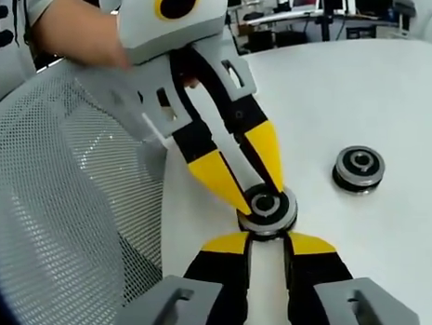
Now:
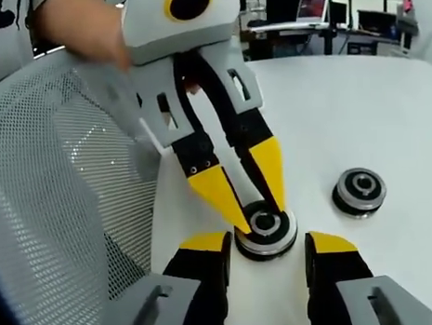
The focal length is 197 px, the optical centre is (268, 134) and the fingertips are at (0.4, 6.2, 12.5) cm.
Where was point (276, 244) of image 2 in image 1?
[276, 224]
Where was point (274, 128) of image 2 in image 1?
[273, 115]
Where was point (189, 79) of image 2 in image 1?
[188, 74]
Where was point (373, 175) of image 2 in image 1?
[370, 152]
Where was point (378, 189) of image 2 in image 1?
[376, 165]
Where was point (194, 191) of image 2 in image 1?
[195, 177]
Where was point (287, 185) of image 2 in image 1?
[284, 167]
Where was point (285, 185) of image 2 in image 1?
[282, 167]
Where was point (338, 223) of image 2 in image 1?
[338, 201]
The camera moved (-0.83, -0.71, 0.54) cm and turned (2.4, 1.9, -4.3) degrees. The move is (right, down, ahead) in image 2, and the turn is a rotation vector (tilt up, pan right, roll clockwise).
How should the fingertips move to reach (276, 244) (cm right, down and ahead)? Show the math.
Same point in image 1: (276, 224)
Lens distortion: large, but it has little effect on this depth
Without the rotation = (276, 224) rotated by (-2.4, -1.9, 4.3) degrees = (262, 234)
Shift in x = 262 - 276 = -14 px
Pixels from centre = 262 - 268 = -6 px
Depth = (focal length · move right - pixels from centre · move ahead) / shift = (197 · (-0.83) - (-6) · 0.54) / (-14) = (-163.51 - (-3.24)) / (-14) = -160.27 / (-14) = 11.4 cm
Right of the camera ≈ 0.5 cm
Down from the camera ≈ 7.1 cm
From the fingertips = (right, down, depth) - fingertips = (0.5, 7.1, 11.4) - (0.4, 6.2, 12.5) = (0.1, 0.9, -1.1) cm
Between the fingers? maybe
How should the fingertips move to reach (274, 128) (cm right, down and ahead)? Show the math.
Same point in image 1: (273, 115)
Lens distortion: small
Without the rotation = (273, 115) rotated by (-2.4, -1.9, 4.3) degrees = (268, 123)
Shift in x = 268 - 274 = -6 px, too small to triangulate
Estimated depth ≈ 24.4 cm
Right of the camera = (x - centre x) · depth / focal length = (274 - 268) · 24.4 / 197 = 0.7 cm
Down from the camera = (y - centre y) · depth / focal length = (128 - 134) · 24.4 / 197 = -0.7 cm
From the fingertips = (right, down, depth) - fingertips = (0.7, -0.7, 24.4) - (0.4, 6.2, 12.5) = (0.3, -6.9, 11.9) cm
Between the fingers? no
